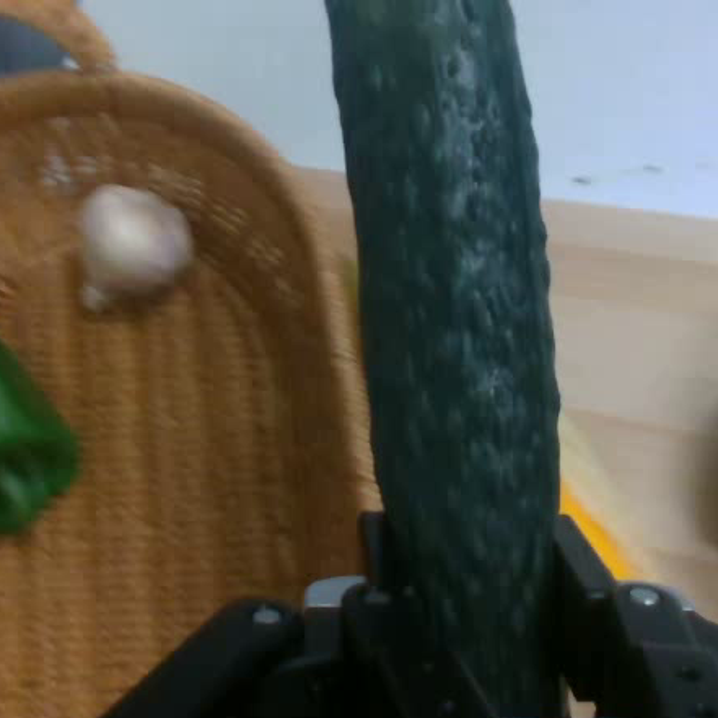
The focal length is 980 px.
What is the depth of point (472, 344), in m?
0.140
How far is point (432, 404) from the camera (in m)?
0.142
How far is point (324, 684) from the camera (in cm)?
13.1
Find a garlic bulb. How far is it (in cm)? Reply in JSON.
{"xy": [135, 235], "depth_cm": 44.0}
